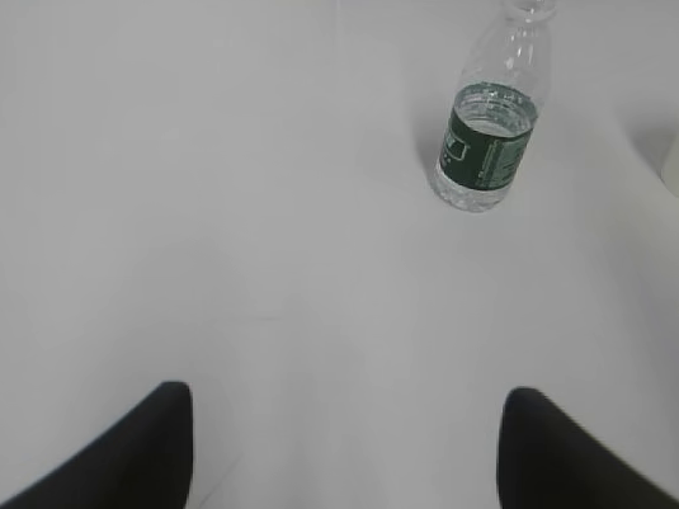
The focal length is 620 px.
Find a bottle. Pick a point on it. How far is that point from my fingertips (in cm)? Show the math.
Where the fingertips would meet: at (356, 421), depth ~ 12.0 cm
Bottle: at (503, 86), depth ~ 39.8 cm
Ahead = object depth - fingertip depth = 39.8 - 12.0 = 27.8 cm
Right of the fingertips ~ 9.8 cm
Down from the fingertips ~ -13.8 cm
Straight-line distance = sqrt(ahead**2 + right**2 + down**2) = sqrt(27.8**2 + 9.8**2 + (-13.8)**2) = 32.5 cm
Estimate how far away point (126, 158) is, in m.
0.504
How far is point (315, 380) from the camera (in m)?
0.385
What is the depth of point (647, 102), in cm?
59.6
